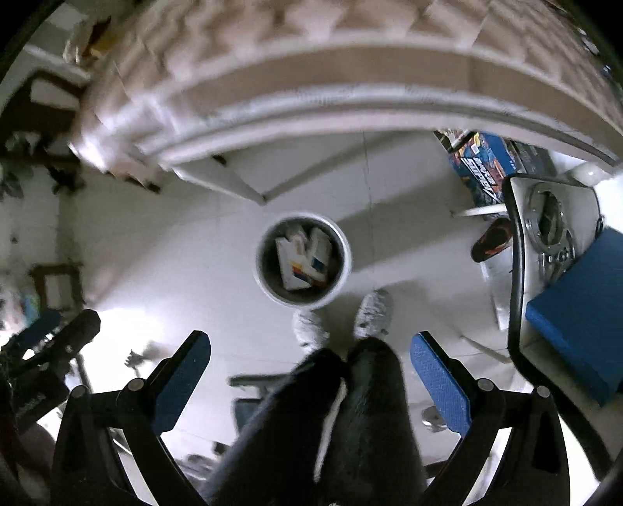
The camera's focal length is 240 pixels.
The spot at (461, 167) lies at roughly 70 centimetres from the camera.
Relative to the camera, the spot at (166, 308) sits at a depth of 96 centimetres.
Going straight from the spot at (461, 167) to the spot at (189, 158) covers 85 centimetres.
The direct distance between the spot at (393, 159) and the spot at (473, 92) works out to 72 centimetres.
Seen from the camera, the spot at (189, 158) lies at a depth of 28 centimetres.
The estimated distance from the spot at (212, 180) to the spot at (449, 223) is 78 centimetres.
Measured from the camera, the spot at (393, 159) sits behind the spot at (473, 92) by 66 centimetres.
